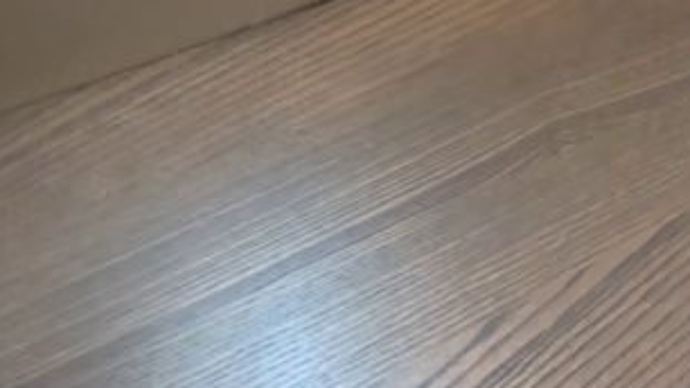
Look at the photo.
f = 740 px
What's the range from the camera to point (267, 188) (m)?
0.480 m

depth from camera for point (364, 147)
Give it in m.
0.505 m

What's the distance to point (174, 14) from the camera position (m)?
0.453 m

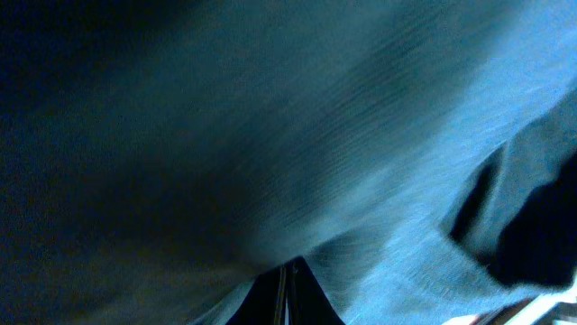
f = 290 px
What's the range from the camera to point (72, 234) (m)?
0.081 m

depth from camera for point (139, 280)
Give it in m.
0.093 m

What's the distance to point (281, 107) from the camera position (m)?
0.087 m

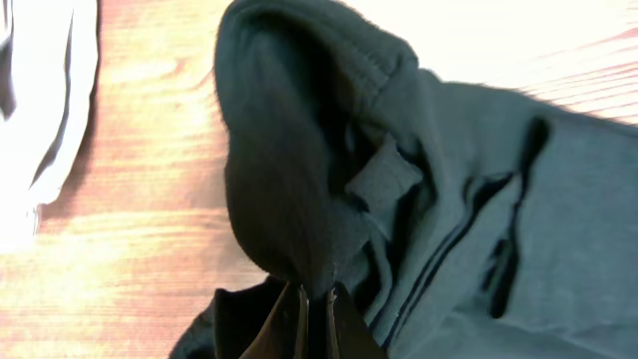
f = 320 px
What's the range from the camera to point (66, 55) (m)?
0.236 m

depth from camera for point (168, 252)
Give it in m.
0.276 m

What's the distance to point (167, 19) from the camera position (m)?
0.250 m

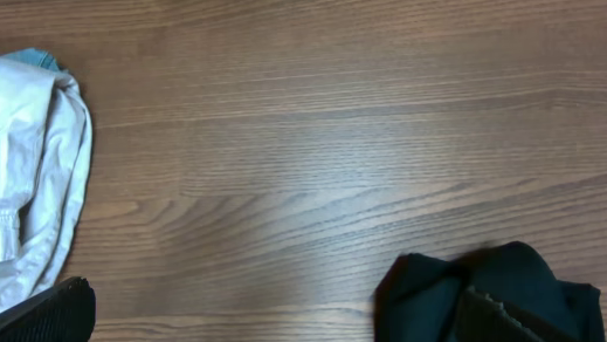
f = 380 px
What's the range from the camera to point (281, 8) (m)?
0.457 m

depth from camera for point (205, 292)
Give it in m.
0.400 m

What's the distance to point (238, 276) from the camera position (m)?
0.405 m

